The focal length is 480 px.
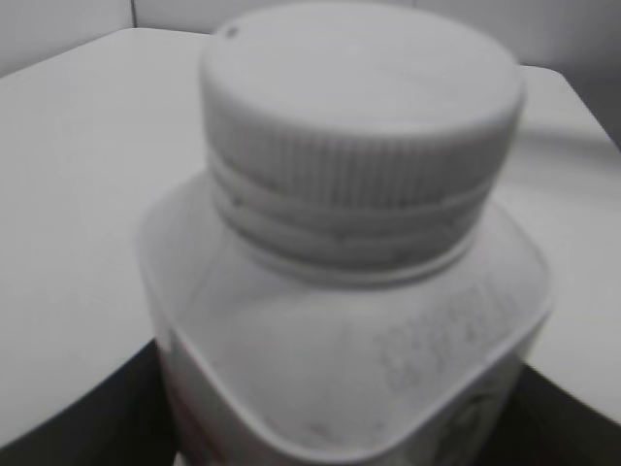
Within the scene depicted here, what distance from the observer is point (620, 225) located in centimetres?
29.7

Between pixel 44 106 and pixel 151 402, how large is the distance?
384 millimetres

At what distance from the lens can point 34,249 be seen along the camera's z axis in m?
0.241

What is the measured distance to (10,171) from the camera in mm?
304

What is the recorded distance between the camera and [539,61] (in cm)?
59.0

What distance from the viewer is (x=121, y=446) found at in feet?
0.260

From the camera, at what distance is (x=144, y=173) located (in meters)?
0.315

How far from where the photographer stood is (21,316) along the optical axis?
203mm

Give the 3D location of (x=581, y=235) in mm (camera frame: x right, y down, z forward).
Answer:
(162, 11, 287)

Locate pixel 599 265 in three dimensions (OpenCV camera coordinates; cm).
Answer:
(15.7, 2.6, 26.2)

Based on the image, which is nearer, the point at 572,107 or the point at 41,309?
the point at 41,309

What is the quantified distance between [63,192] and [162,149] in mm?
79

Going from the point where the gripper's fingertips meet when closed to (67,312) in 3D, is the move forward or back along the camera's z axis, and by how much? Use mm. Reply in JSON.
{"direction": "forward", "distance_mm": 86}

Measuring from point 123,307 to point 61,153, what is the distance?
17.1 centimetres

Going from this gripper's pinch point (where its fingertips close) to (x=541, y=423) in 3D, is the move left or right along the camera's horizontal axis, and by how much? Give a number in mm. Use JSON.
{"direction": "right", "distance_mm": 34}

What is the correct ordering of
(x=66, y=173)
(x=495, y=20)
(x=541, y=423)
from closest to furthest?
(x=541, y=423)
(x=66, y=173)
(x=495, y=20)

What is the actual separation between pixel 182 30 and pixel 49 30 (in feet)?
0.566

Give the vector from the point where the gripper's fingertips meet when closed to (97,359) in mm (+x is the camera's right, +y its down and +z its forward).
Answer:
(-85, 20, 66)

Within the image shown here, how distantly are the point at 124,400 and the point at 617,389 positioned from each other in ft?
0.638

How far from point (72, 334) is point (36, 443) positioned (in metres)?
0.137

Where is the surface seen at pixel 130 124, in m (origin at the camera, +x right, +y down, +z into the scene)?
(-0.143, -0.073, 0.381)

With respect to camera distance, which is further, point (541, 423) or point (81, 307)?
point (81, 307)

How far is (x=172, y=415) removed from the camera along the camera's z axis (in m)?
0.102

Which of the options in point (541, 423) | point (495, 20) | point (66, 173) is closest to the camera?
point (541, 423)

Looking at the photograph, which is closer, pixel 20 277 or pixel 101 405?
pixel 101 405

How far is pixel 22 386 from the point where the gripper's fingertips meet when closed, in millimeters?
123

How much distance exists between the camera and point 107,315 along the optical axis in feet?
0.672
